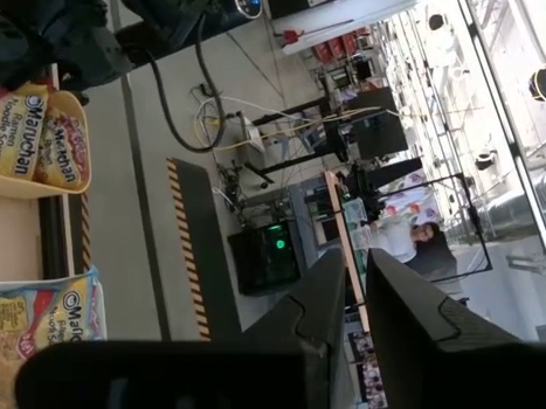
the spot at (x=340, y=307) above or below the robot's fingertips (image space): below
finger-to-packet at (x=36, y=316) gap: 0.442 metres
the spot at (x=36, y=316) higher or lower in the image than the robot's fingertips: lower
